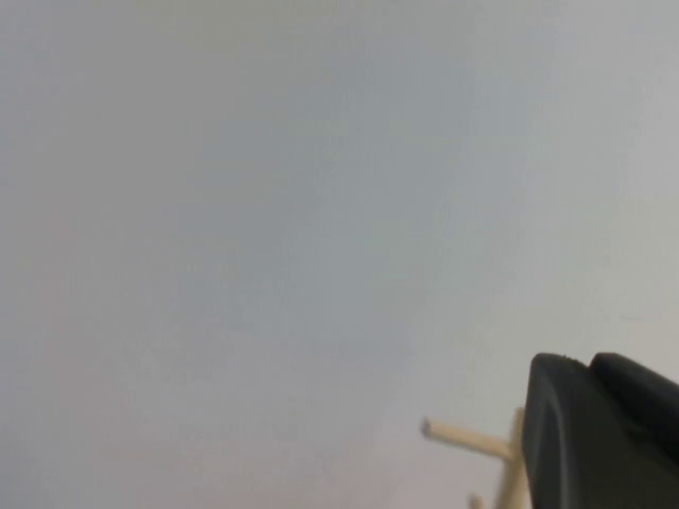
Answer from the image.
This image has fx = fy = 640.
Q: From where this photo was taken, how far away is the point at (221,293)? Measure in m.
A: That's 0.445 metres.
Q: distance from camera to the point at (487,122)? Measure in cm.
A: Looks like 41.8 centimetres.
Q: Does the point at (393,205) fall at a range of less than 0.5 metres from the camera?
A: Yep
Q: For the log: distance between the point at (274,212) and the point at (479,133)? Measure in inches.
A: Somewhere around 5.7 inches.
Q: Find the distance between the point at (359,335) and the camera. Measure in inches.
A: It's 17.7 inches away.
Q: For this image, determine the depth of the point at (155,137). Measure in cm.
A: It's roughly 42.4 centimetres from the lens.
